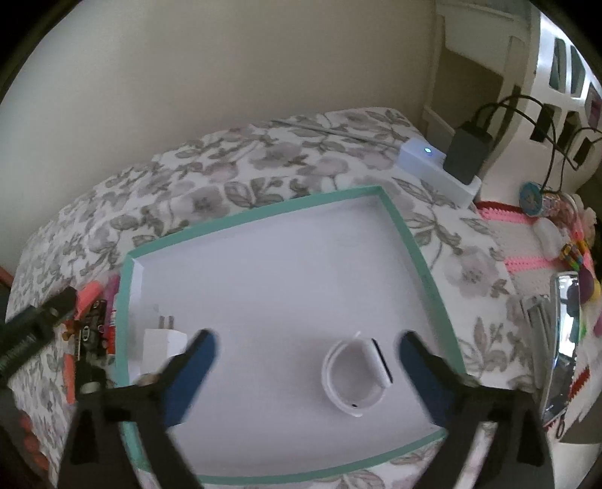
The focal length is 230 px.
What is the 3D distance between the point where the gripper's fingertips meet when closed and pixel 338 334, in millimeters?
63

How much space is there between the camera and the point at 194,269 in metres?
0.224

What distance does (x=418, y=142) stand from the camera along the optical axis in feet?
0.848

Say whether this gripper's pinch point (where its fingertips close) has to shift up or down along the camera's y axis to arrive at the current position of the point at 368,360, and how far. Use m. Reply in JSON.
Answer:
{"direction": "down", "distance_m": 0.028}

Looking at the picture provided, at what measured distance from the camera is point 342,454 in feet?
0.447

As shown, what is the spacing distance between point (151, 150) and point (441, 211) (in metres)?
0.554

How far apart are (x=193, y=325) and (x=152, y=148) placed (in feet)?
1.404

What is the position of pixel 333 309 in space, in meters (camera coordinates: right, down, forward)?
(0.024, 0.037, 0.194)

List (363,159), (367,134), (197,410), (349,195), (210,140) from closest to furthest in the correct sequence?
1. (197,410)
2. (349,195)
3. (363,159)
4. (367,134)
5. (210,140)

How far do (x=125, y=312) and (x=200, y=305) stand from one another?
0.299 feet

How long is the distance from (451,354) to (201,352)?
177mm

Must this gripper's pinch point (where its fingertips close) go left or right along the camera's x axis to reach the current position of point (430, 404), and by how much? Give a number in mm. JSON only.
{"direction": "right", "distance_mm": 48}

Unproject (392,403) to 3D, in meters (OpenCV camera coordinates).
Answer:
(0.070, 0.111, 0.152)

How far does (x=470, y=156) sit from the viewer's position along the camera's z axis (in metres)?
0.188

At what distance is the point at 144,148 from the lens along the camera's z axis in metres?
0.370

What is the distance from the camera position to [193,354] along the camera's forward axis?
0.270 feet

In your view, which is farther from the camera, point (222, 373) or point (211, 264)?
point (211, 264)

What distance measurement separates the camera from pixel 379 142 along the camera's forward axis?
0.304 m

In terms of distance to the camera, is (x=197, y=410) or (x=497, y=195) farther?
(x=497, y=195)

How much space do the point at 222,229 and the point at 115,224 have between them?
21.2 centimetres

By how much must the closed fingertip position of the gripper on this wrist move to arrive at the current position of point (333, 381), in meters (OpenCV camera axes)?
(0.021, 0.055, 0.036)

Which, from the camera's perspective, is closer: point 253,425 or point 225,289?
point 253,425

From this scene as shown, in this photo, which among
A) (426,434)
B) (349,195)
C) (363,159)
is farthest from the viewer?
(363,159)

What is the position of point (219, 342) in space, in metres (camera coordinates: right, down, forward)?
(-0.076, 0.068, 0.187)

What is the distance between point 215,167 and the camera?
1.004ft

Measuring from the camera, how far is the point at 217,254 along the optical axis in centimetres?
22.9

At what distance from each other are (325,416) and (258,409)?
54 mm
